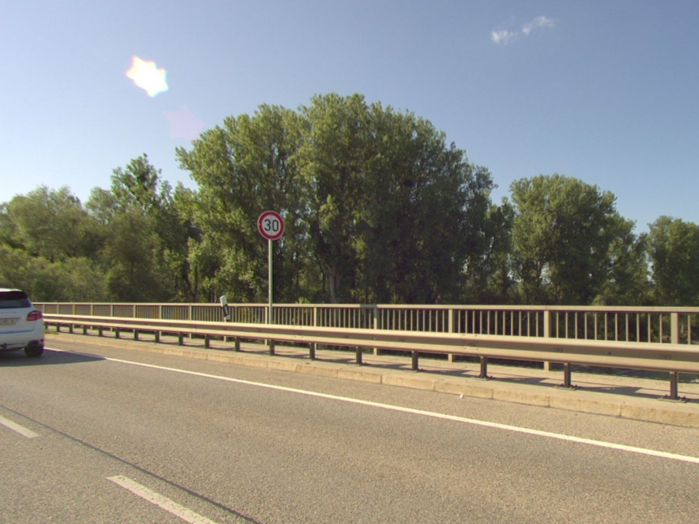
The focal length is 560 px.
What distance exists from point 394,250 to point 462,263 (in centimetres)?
979

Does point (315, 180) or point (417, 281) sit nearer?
point (315, 180)

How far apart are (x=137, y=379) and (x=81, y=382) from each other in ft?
2.91

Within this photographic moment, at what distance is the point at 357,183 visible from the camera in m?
71.7

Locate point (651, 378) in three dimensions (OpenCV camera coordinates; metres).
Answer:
(4.23, 1.58, 7.40)

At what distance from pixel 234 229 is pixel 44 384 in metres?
71.4

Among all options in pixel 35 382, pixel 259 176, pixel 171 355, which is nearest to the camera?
pixel 35 382

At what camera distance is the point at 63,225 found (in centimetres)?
6167

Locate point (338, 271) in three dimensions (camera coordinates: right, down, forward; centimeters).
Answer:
(-125, 119, 7435)

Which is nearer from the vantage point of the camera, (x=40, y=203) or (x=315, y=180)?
(x=40, y=203)

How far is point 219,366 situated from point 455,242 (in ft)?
224

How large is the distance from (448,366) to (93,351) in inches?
449

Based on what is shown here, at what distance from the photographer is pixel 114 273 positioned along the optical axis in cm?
6526

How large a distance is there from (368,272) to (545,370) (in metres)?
64.6

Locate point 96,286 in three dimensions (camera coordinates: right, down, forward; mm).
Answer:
(-21125, 2053, 50384)

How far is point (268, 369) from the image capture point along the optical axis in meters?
10.9

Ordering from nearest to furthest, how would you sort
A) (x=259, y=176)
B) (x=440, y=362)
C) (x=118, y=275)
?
1. (x=440, y=362)
2. (x=118, y=275)
3. (x=259, y=176)

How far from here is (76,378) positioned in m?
10.8

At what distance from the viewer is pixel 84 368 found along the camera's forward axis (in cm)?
1251

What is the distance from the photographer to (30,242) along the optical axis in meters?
60.3

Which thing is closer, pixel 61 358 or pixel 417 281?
pixel 61 358

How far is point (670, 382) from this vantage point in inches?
275

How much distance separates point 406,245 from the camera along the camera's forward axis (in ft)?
250
